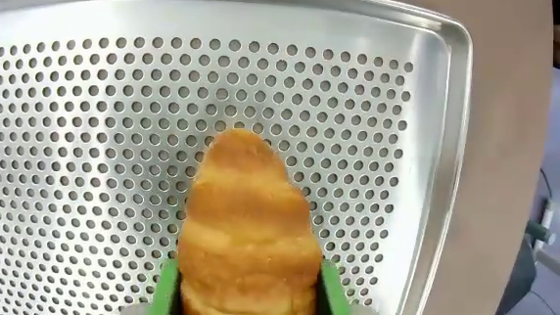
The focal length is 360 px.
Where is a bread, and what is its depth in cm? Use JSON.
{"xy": [248, 248], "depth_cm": 11.9}
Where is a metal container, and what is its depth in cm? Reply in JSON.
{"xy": [84, 95], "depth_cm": 14.4}
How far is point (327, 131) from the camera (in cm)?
15.7
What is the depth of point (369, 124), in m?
0.16
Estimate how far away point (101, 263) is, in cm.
16.8
